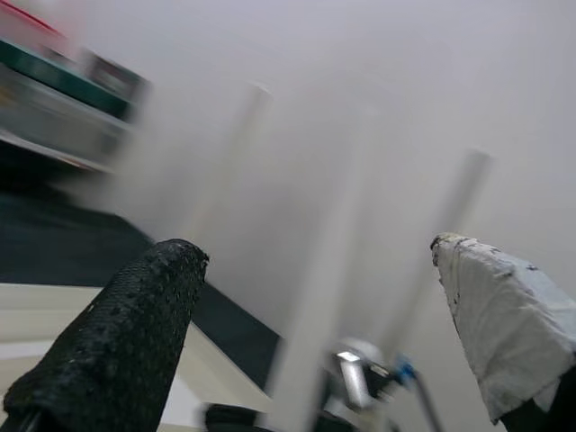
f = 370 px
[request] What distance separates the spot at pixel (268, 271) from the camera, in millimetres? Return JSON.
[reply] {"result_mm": 801}
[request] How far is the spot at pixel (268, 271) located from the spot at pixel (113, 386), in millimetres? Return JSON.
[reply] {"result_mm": 744}
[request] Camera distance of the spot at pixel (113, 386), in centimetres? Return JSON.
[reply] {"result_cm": 6.3}
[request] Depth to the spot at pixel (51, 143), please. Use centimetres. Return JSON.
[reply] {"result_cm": 90.2}
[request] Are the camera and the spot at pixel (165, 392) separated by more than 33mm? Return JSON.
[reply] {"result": true}
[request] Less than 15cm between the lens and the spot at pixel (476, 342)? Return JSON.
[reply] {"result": true}
